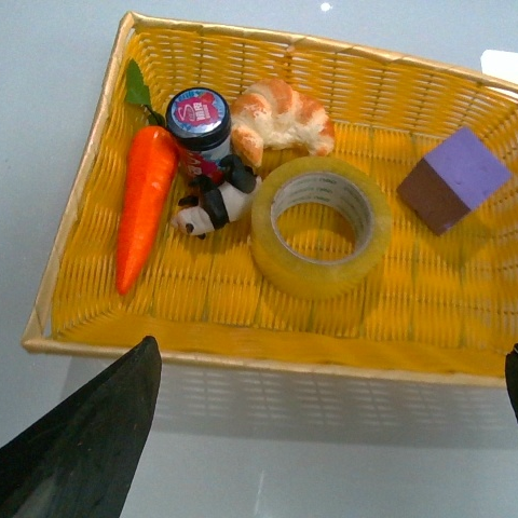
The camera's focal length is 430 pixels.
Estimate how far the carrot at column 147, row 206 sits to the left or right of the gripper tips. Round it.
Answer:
Left 5 in
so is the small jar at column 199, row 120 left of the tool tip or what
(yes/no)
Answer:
Yes
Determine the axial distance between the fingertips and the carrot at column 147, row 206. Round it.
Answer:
9 in
